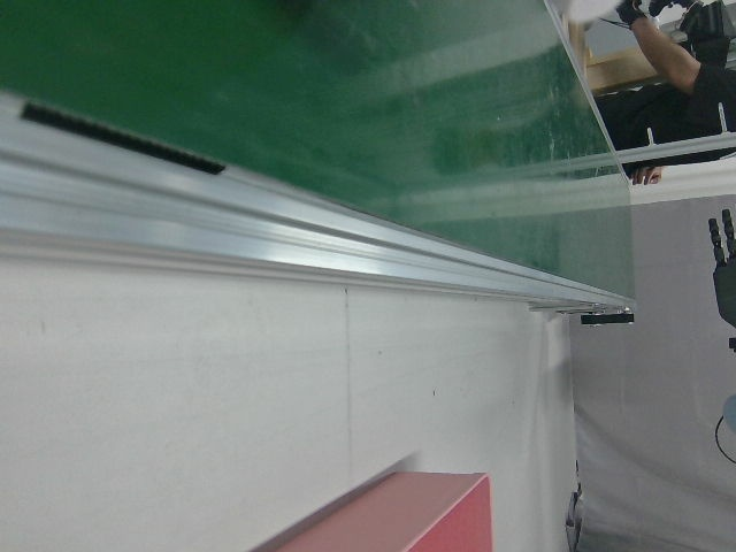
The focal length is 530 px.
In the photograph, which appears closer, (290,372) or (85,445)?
(85,445)

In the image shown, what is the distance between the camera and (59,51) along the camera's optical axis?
0.090 m

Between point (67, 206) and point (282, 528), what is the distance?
40.4cm

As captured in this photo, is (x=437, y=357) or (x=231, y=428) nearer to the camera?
(x=231, y=428)

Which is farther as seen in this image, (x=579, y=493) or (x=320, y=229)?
(x=579, y=493)

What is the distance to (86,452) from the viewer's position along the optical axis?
29.6 cm

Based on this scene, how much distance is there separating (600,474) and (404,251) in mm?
1571

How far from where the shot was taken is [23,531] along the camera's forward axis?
10.44 inches

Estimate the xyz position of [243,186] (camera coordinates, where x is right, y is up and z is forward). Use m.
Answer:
(-0.032, 0.022, 0.132)

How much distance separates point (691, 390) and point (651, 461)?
228 millimetres

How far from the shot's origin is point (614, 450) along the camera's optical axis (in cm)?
150.0

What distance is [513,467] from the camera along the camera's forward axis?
1.006m

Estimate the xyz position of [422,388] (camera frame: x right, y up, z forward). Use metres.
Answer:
(0.067, -0.144, 0.681)

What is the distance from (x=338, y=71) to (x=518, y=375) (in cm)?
98.2

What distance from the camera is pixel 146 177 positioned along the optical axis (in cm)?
10.9

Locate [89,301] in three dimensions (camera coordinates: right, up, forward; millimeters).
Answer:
(-161, -15, 303)

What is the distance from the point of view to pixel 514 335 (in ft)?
3.454

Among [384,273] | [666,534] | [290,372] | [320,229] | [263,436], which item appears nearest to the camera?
[320,229]

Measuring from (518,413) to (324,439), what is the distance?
65.9cm

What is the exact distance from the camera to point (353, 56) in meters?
0.174

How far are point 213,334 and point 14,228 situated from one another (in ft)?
0.994

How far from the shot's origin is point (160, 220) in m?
0.113

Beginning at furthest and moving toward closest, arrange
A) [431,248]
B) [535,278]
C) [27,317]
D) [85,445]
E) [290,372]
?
1. [290,372]
2. [535,278]
3. [85,445]
4. [27,317]
5. [431,248]
